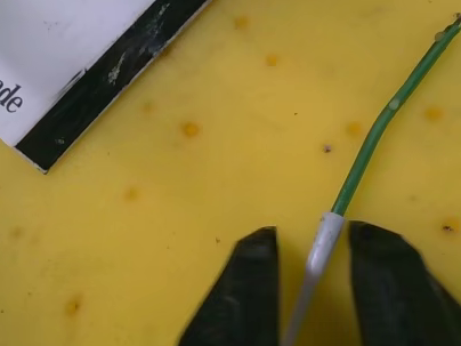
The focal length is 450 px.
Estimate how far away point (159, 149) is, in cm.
12.3
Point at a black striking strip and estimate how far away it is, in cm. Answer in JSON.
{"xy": [102, 82], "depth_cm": 13.2}
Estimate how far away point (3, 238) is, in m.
0.122
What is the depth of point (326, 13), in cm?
13.1
